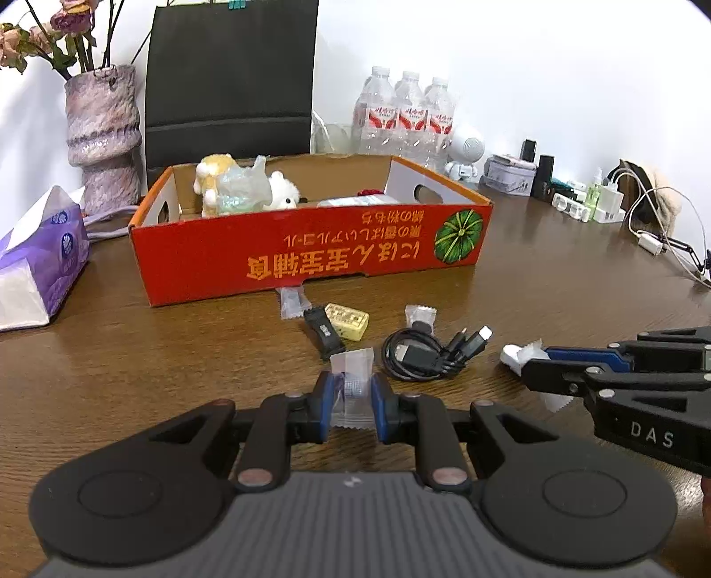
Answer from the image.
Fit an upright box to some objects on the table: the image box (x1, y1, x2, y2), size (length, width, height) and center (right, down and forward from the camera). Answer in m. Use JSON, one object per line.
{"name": "black coiled cable", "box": [381, 327, 466, 382], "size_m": [0.053, 0.033, 0.017], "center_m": [0.042, 0.045, 0.210]}
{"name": "black USB drive", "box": [304, 306, 346, 361], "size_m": [0.035, 0.015, 0.017], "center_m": [-0.022, 0.031, 0.222]}

